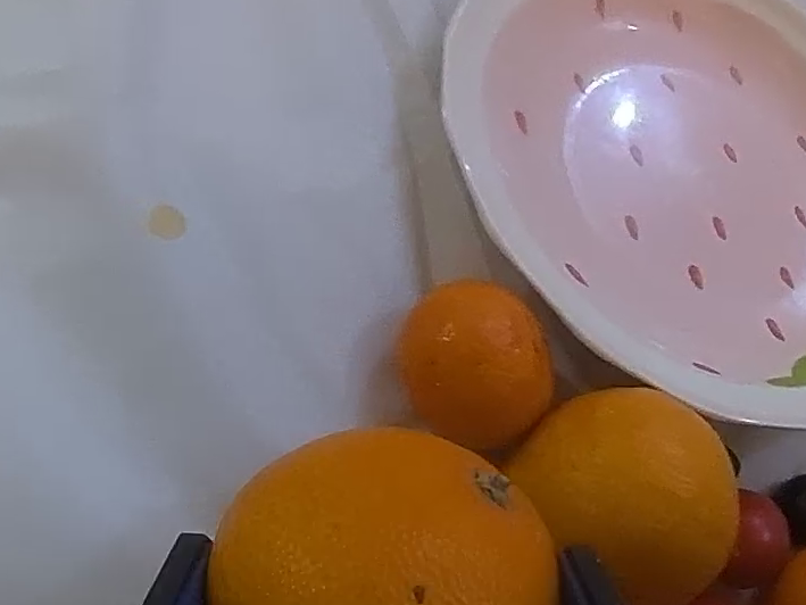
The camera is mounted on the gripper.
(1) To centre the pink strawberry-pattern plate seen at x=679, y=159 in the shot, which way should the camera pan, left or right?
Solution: Right.
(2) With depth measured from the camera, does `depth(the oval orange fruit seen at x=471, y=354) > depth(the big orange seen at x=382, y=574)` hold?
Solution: Yes.
